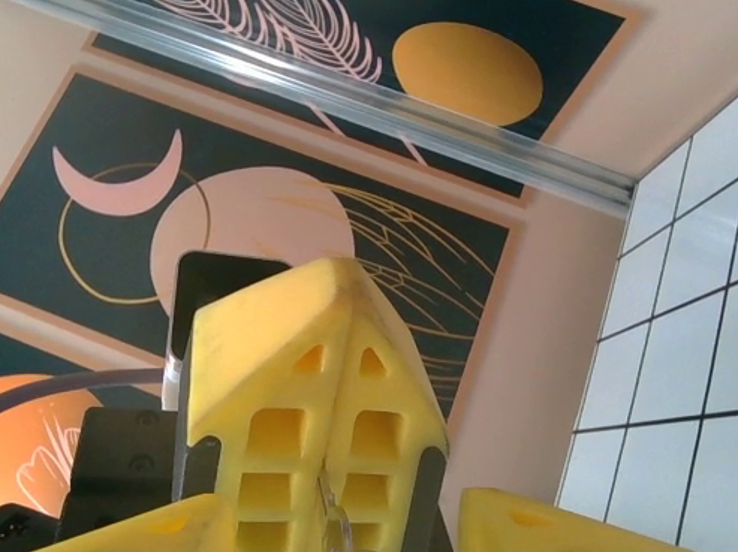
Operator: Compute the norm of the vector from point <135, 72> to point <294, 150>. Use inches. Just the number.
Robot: 9.5
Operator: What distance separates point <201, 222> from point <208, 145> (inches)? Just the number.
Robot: 4.1
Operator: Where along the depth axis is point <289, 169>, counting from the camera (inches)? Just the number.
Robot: 29.9
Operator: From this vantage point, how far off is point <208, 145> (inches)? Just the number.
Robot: 29.9
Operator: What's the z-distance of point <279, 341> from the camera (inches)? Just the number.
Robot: 4.0
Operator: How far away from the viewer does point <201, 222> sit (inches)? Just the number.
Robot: 28.7
